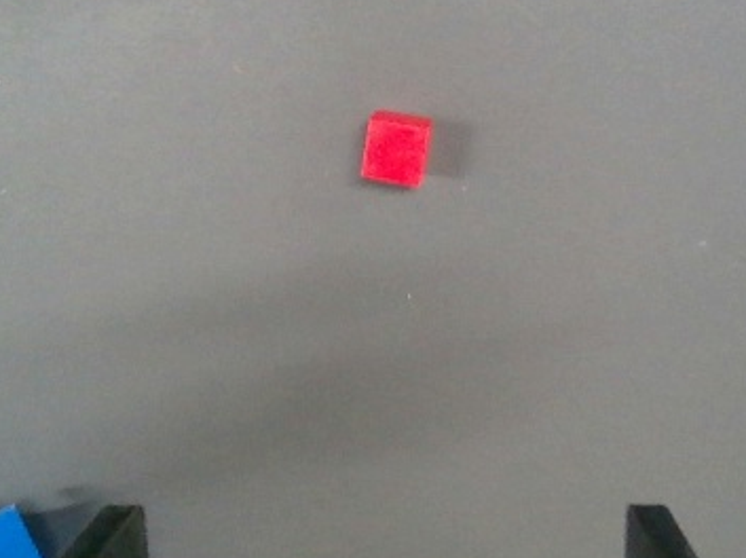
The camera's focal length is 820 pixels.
**Question:** What would you say the width of the red cube at (398, 136) is? Report lengths in millimeters. Leave out the unit.
**Answer:** 36

